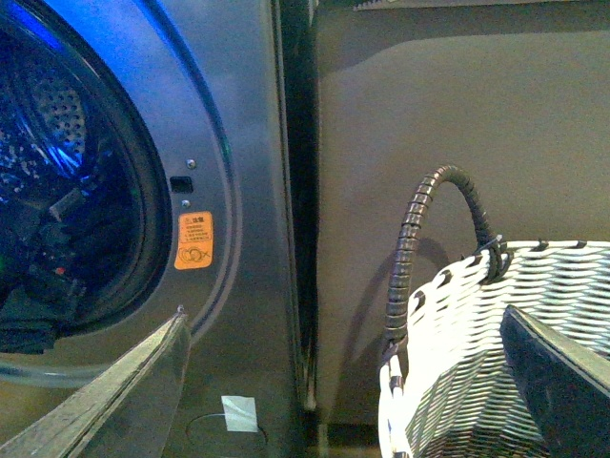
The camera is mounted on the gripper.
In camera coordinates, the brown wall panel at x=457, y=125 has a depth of 29.7cm.
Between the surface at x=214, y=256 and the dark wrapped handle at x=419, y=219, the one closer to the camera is the dark wrapped handle at x=419, y=219.
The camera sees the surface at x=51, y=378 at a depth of 47.3cm.
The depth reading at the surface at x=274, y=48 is 26.1cm.
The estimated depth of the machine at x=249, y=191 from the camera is 31.5cm.
